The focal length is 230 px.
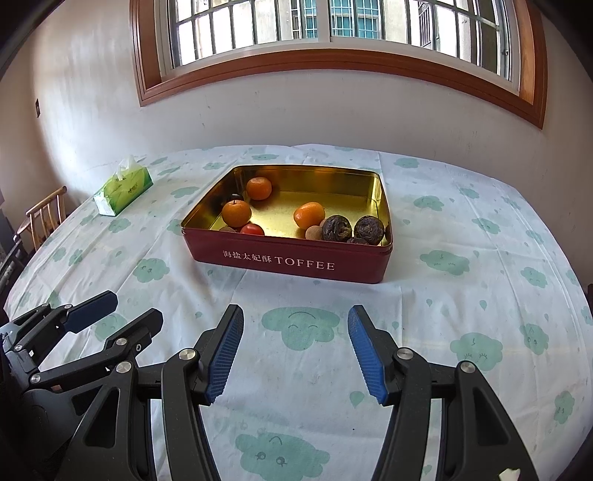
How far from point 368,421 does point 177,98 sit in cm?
100.9

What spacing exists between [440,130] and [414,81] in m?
0.164

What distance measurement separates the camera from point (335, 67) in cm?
47.7

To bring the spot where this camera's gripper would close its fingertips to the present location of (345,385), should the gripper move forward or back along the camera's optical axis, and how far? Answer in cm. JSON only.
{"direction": "forward", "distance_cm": 2.8}

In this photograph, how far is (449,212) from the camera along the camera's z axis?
321 mm

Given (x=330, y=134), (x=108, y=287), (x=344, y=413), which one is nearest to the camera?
(x=344, y=413)

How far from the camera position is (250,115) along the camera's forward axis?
25.47 inches

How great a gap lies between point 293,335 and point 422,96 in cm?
68.4

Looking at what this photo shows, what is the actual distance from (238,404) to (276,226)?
0.743 feet

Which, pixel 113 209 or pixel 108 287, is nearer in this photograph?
pixel 108 287

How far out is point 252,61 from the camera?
510 millimetres

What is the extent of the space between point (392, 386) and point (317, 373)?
4.67 inches

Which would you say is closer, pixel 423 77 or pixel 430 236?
pixel 430 236

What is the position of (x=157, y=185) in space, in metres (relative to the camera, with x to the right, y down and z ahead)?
(-0.337, -0.161, 0.467)

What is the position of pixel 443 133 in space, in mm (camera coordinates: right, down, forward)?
(444, -353, 510)

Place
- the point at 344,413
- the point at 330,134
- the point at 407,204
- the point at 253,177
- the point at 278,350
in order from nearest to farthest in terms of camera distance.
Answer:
the point at 344,413, the point at 278,350, the point at 407,204, the point at 253,177, the point at 330,134

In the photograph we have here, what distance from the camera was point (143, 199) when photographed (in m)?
0.416

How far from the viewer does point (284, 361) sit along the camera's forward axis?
176 millimetres

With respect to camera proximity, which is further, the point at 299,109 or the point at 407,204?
the point at 299,109

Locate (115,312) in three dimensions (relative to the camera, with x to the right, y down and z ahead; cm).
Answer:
(-22.2, 7.6, 21.1)

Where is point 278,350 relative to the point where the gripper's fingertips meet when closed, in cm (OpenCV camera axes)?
(-1.5, 4.9, 5.5)

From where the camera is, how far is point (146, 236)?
317 millimetres

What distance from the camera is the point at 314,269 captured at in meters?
0.232

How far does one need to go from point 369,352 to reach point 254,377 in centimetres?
12.2

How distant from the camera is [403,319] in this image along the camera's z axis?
19.6 centimetres

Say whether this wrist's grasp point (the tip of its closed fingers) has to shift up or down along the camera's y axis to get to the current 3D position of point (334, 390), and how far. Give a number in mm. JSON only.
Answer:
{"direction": "down", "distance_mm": 74}

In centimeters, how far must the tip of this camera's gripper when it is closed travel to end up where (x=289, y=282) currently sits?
11.0
